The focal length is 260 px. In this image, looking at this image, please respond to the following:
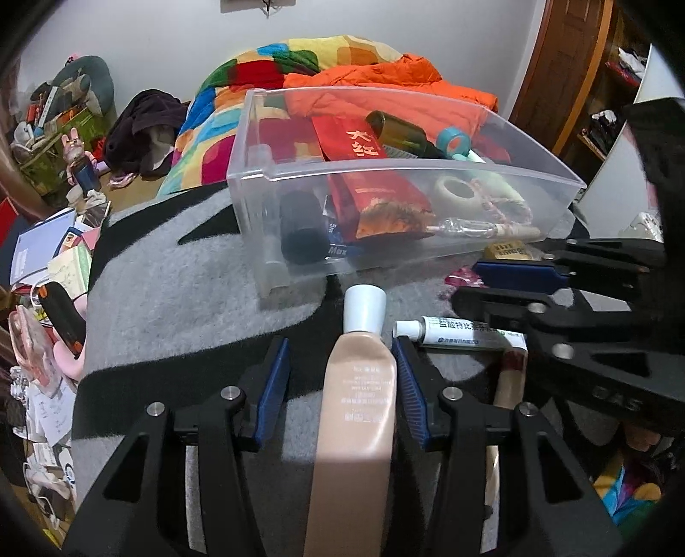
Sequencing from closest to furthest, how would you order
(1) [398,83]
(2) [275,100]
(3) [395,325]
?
(3) [395,325]
(2) [275,100]
(1) [398,83]

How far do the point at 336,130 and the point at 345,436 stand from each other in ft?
0.665

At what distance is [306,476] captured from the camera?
87 millimetres

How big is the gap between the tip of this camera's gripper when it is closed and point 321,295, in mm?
31

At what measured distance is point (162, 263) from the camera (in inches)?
5.67

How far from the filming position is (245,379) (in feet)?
0.275

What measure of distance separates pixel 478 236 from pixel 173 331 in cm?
19.6

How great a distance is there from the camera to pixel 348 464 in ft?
0.254

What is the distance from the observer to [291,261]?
0.131m

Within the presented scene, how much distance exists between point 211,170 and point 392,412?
1.246 ft

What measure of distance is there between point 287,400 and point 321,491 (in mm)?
46

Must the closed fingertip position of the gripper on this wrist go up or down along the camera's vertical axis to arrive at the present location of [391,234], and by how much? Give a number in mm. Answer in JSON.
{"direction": "up", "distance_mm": 57}

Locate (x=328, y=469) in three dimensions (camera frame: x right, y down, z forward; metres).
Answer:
(-0.005, 0.070, 0.077)

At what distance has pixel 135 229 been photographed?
165 mm

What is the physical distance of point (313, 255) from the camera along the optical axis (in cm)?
13.2

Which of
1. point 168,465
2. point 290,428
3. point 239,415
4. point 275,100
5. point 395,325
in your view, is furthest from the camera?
point 275,100

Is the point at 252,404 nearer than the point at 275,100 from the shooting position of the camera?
Yes

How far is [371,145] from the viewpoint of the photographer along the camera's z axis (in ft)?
0.627

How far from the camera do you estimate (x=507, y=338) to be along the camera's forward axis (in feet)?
0.396

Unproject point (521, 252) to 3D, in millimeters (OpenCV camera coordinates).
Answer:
(135, -18, 165)

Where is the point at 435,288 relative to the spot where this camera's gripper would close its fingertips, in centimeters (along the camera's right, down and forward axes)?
(5.6, -2.8, 2.2)

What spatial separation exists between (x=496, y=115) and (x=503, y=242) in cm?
16.5

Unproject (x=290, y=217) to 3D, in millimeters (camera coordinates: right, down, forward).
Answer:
(-22, -25, 106)

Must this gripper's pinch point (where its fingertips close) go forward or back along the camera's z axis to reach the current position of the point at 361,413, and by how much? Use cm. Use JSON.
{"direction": "back", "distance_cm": 4.0}

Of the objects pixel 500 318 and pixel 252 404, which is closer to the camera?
pixel 252 404

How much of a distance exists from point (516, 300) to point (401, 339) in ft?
0.185
